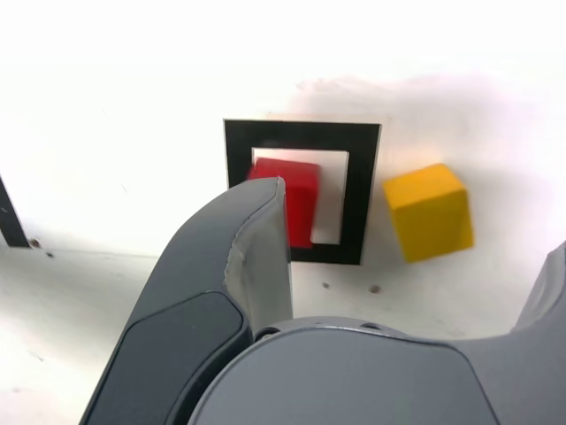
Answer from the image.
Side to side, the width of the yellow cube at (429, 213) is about 42 millimetres.
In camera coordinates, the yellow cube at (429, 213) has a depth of 193 millimetres.
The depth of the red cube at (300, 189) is 192 millimetres.
